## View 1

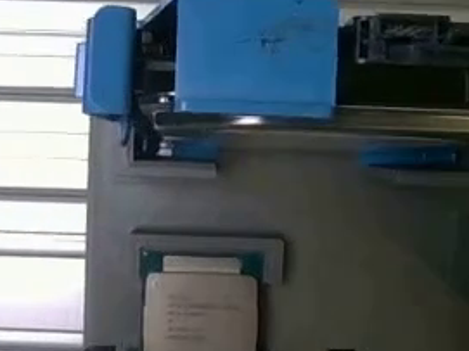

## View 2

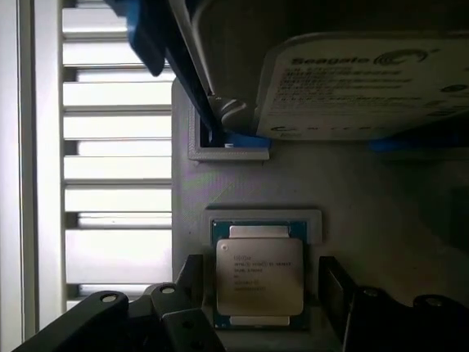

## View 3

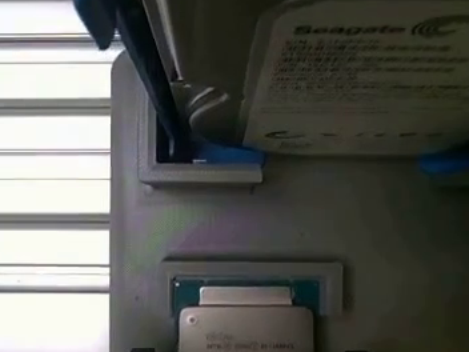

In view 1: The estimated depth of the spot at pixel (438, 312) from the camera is 10.7 in.
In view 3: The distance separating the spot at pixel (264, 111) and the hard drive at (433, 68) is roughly 1.4 in.
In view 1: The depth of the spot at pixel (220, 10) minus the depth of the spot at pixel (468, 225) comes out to -6.1 in.
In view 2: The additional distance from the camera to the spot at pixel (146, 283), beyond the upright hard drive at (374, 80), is 4.4 in.
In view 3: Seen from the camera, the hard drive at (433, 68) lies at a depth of 3.2 in.
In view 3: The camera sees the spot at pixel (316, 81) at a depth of 3.4 in.
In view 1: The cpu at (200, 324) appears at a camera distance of 10.0 in.
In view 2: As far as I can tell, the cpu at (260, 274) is 6.0 in from the camera.
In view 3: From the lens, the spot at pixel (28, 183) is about 7.1 in away.
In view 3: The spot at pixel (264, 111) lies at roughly 4.2 in from the camera.
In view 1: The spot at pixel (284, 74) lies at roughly 4.3 in from the camera.
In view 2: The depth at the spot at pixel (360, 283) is 6.5 in.
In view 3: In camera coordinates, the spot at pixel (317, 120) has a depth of 4.6 in.
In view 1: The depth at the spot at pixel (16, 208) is 10.5 in.
